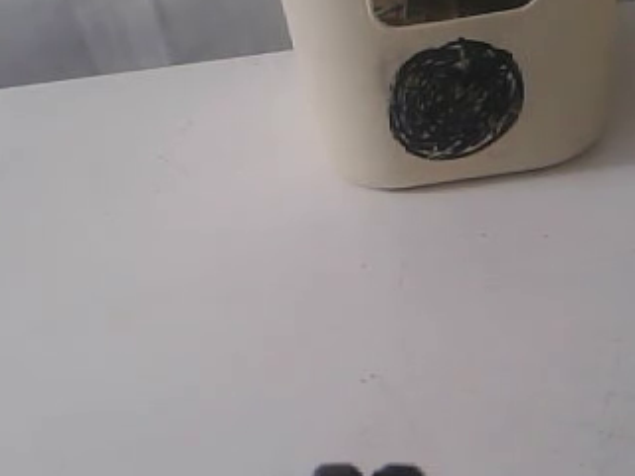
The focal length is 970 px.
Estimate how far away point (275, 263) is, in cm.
47.6
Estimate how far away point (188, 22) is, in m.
0.765
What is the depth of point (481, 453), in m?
0.351
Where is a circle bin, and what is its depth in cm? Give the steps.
Position in the image: (452, 32)
Edge pixels: (287, 16), (616, 16)
Size in pixels = 616 - 287 = 329 px
True size ≈ 15.9 cm
Distance from the camera = focal length · true size / size in pixels = 970 · 15.9 / 329 = 46.9 cm
